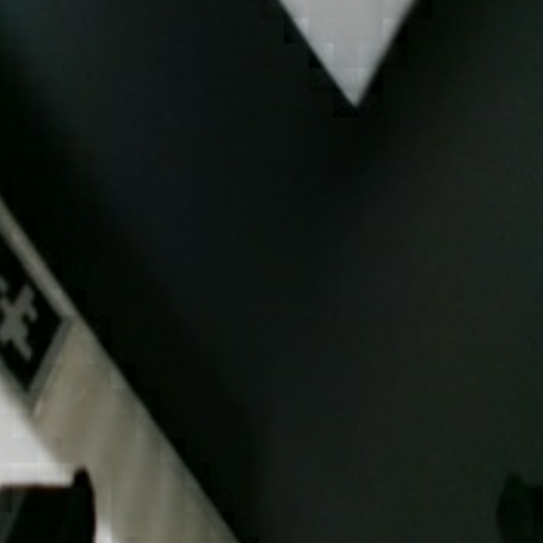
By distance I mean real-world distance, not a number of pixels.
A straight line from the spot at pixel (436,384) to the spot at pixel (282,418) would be 4 cm long.
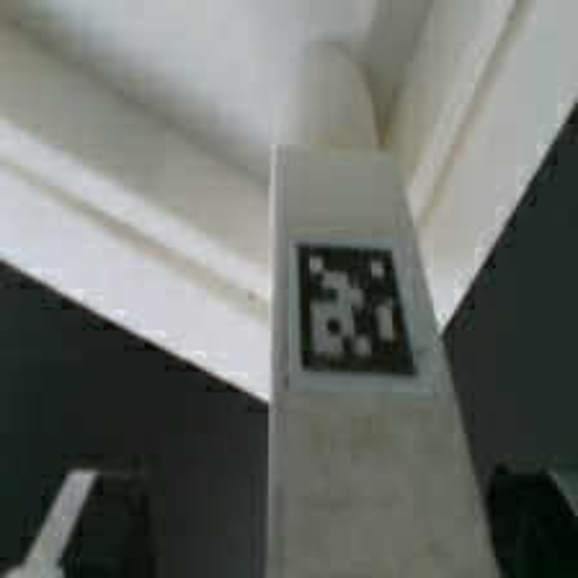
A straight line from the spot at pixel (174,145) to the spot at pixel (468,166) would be 9 cm long.
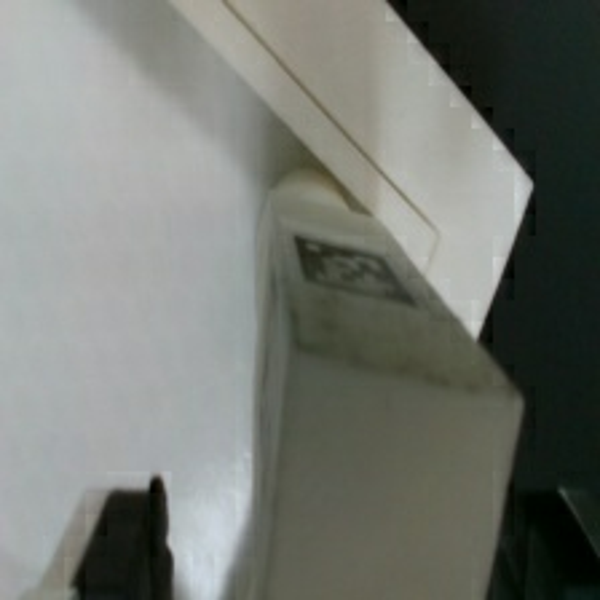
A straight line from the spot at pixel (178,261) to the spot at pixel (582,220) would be 14 cm long.
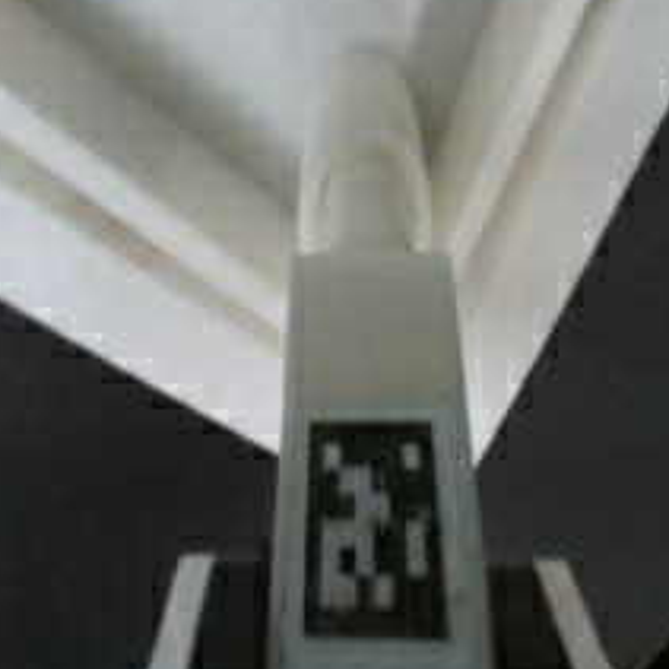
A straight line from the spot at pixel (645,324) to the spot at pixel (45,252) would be 18 cm long.
